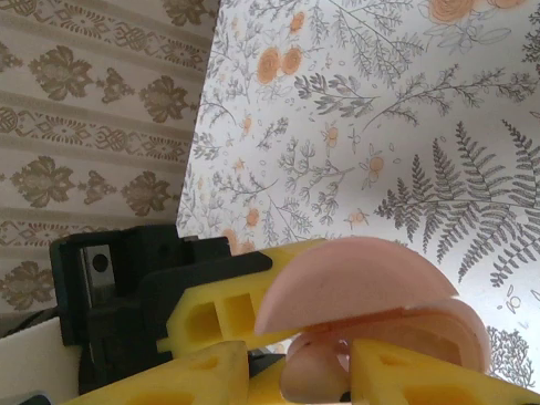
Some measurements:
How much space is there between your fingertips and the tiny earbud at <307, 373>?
0.5 cm
